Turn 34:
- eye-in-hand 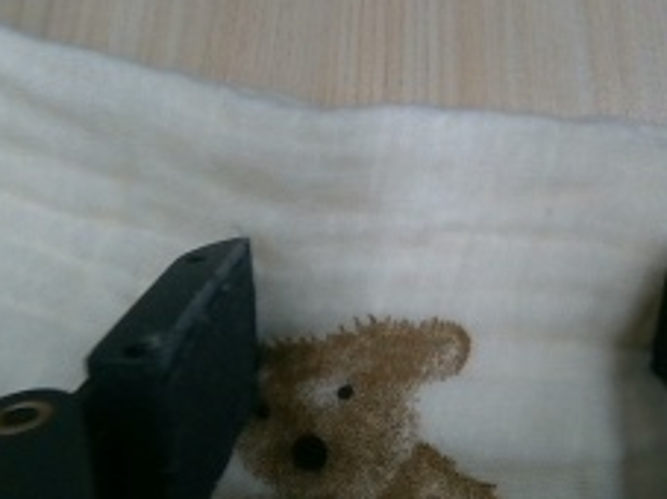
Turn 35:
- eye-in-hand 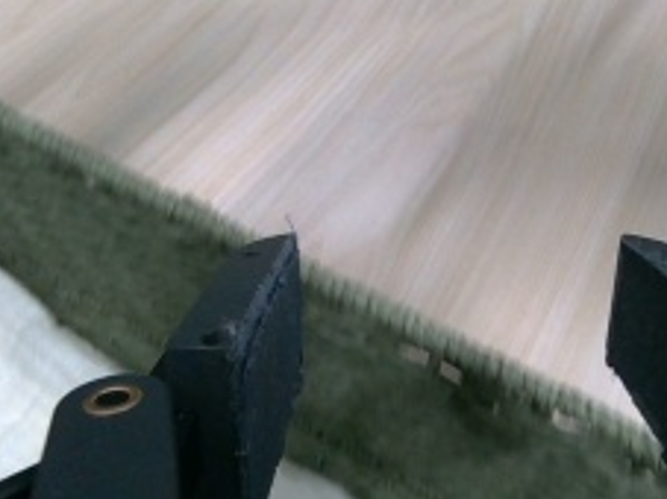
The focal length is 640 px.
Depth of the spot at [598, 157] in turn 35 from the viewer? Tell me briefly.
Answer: Looks like 34 cm.
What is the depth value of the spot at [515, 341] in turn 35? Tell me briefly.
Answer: About 28 cm from the camera.
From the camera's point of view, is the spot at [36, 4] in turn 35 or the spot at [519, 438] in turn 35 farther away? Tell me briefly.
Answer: The more distant is the spot at [36, 4] in turn 35.
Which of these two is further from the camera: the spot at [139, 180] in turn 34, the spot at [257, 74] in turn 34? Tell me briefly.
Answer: It would be the spot at [257, 74] in turn 34.
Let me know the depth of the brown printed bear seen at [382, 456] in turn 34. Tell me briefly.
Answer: Roughly 8 cm from the viewpoint.
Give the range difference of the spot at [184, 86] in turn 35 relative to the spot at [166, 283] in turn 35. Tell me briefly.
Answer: Roughly 16 cm.
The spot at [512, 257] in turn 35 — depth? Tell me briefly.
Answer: It's 30 cm away.
